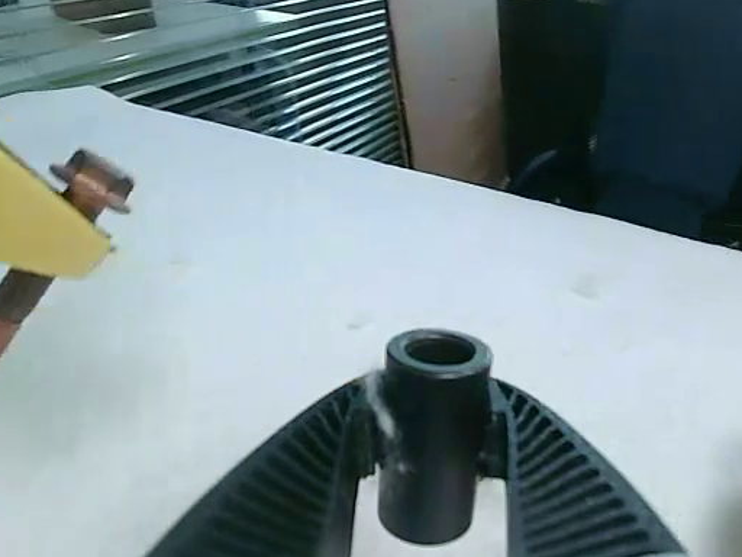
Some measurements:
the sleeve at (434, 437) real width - 2.0 centimeters
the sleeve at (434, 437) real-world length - 4.2 centimeters
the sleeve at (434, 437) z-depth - 11.8 centimeters
